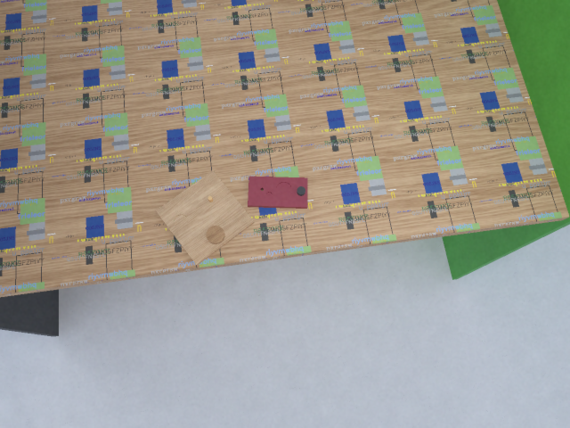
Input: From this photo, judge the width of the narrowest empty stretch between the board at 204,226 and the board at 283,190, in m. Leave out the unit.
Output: 0.010
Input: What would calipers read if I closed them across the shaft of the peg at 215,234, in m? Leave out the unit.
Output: 0.041
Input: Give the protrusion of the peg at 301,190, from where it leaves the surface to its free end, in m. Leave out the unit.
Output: 0.012
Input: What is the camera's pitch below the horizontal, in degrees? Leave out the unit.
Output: 72
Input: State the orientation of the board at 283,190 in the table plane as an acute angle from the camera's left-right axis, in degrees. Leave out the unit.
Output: 1
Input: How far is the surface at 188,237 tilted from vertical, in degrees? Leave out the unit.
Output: 90
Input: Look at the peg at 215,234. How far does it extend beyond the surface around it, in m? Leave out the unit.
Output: 0.010
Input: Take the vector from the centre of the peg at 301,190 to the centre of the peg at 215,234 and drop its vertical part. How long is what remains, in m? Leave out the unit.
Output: 0.221
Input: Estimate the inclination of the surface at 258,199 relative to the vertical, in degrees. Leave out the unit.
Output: 90
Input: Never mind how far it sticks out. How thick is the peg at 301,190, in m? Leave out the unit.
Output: 0.020
